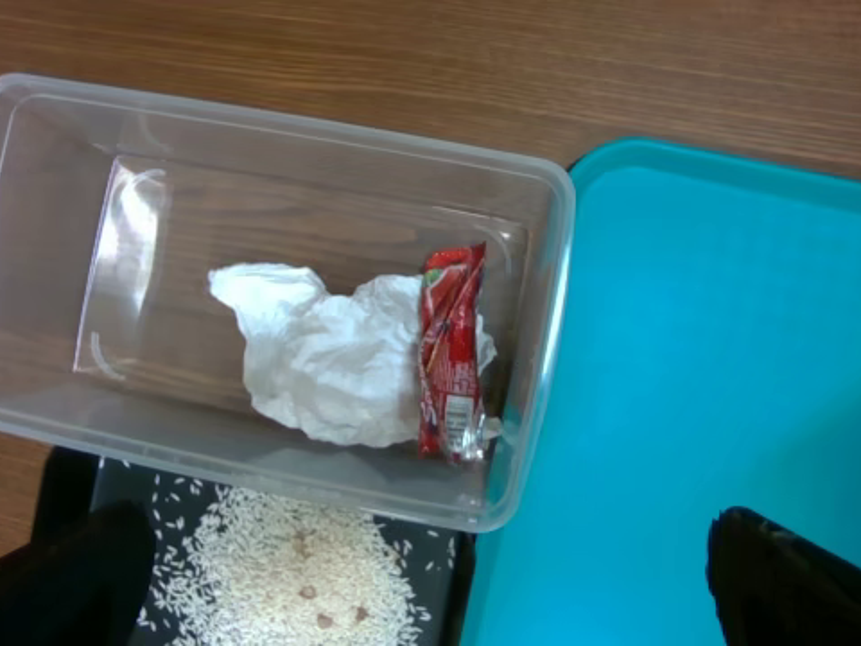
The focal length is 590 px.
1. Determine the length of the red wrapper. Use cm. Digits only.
12.9
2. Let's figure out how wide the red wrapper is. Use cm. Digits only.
3.4
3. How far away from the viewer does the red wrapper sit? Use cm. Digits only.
36.0
